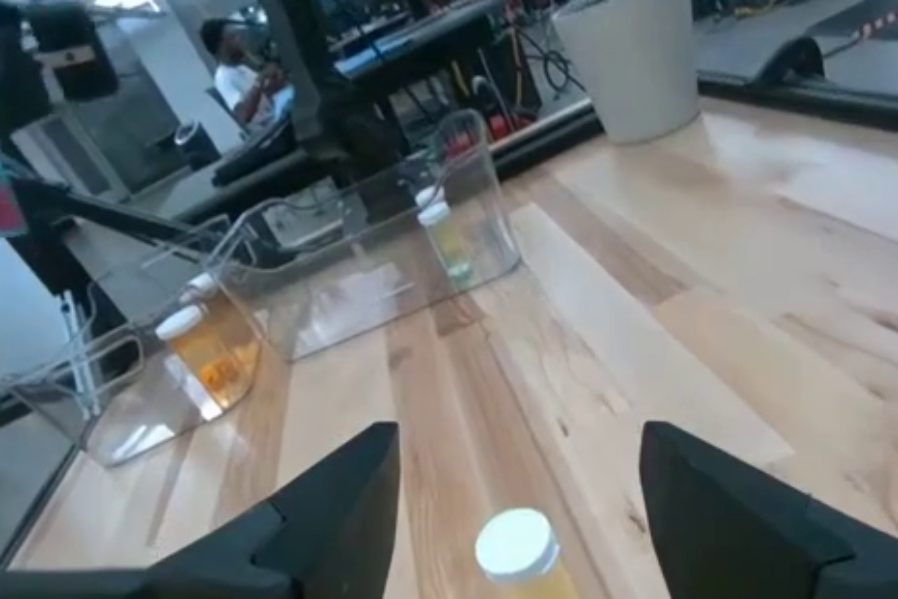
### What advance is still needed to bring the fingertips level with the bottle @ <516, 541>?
Close to 8.0cm.

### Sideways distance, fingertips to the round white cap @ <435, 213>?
Looks like 2.8cm left.

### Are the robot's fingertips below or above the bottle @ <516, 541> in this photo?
In the photo, the robot's fingertips are above the bottle @ <516, 541>.

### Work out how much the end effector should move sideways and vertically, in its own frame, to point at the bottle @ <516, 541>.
It's 1.0cm right and 8.4cm down in the gripper's frame.

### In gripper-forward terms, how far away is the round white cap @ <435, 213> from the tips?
41.3cm more.

